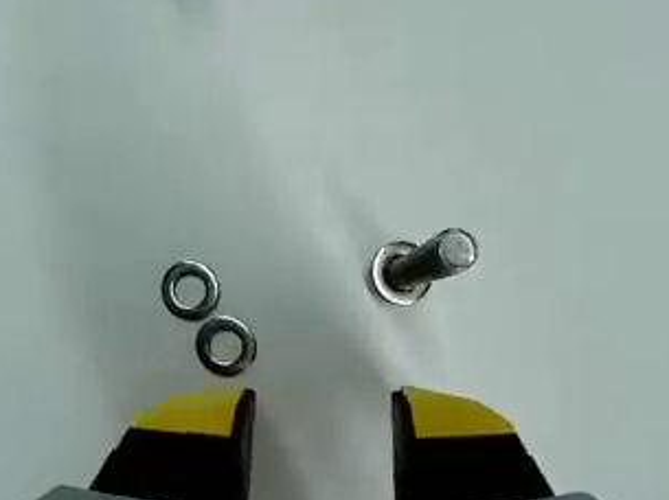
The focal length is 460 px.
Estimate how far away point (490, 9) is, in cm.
17.9
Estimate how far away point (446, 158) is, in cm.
16.0
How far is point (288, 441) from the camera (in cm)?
13.3
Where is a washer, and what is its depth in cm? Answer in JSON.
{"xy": [189, 312], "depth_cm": 14.4}
